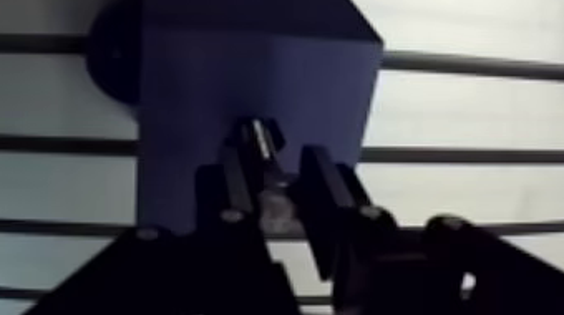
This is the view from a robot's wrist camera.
- Report the depth value at the blue block at column 249, row 58. (Unit: cm) Roughly is fine. Spell it out.
- Nineteen centimetres
- Estimate the camera's range to the spot at pixel column 432, row 87. (Unit: cm) Roughly is fine. Spell it out.
- Twenty-nine centimetres
- camera to the spot at pixel column 556, row 234 distance pls
(Unit: cm) Roughly is fine. Spell it out.
- Thirty-seven centimetres
- What depth would a depth sensor at the camera report for the spot at pixel column 98, row 113? (Unit: cm) Roughly is fine. Spell it out.
- Twenty-seven centimetres
- Quick one: depth of the spot at pixel column 503, row 88? (Unit: cm) Roughly is fine. Spell it out.
- Thirty centimetres
- what is the distance from camera to the spot at pixel column 325, row 310 minus the distance to the spot at pixel column 420, row 9
(Unit: cm) Roughly is fine. Spell it out.
- Ten centimetres
- What's the range from the camera to the spot at pixel column 481, row 83? (Unit: cm) Roughly is fine. Spell it out.
- Twenty-nine centimetres
- How distant is the spot at pixel column 503, row 88 from the blue block at column 249, row 58? (Unit: cm) Roughly is fine. Spell it out.
- Sixteen centimetres
